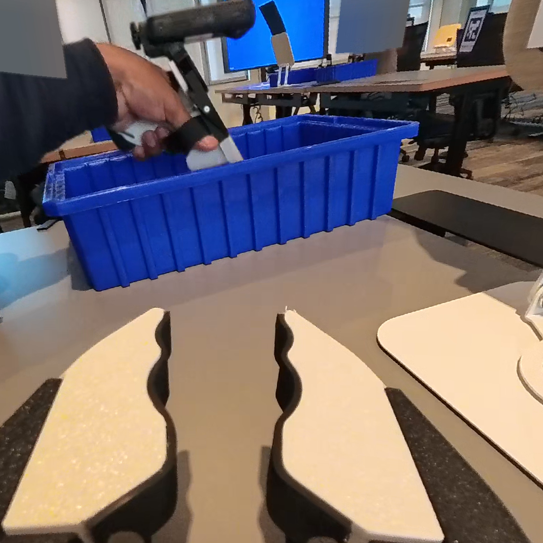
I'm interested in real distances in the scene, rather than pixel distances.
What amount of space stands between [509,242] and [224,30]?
365 millimetres

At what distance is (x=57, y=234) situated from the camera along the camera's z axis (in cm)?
59.6

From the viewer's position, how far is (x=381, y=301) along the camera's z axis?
0.343 metres

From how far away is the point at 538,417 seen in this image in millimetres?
216

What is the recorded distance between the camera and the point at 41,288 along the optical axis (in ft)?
1.358

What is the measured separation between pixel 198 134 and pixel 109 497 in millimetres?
433

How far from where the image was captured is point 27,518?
52mm

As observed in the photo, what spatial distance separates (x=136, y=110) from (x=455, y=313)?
0.364m

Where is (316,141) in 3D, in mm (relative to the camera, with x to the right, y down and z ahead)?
(64, -195, 665)

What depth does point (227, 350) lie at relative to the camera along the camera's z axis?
29.0cm

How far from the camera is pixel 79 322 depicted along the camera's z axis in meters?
0.340

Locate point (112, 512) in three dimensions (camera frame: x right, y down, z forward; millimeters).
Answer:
(-27, 41, 55)

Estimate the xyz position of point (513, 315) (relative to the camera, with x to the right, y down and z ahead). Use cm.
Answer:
(17.4, 3.7, 30.5)

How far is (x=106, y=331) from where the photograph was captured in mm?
325

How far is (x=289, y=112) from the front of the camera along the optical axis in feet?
13.709

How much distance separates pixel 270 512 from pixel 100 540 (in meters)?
0.034
